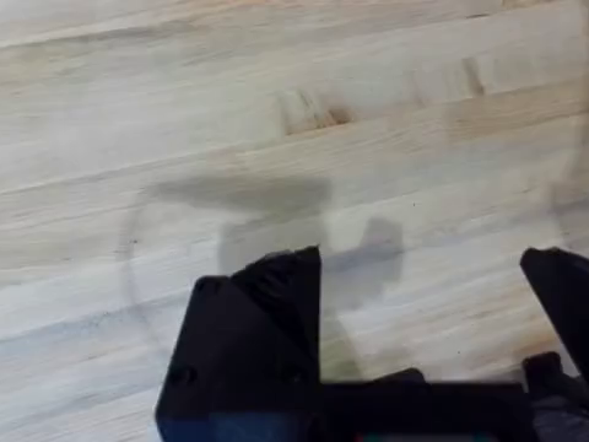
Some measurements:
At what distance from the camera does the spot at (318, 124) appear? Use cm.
49

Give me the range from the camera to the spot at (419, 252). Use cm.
51

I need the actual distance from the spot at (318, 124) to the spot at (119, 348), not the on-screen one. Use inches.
12

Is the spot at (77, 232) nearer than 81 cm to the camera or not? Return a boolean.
true

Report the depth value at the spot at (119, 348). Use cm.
47

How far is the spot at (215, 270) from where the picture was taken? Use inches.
19

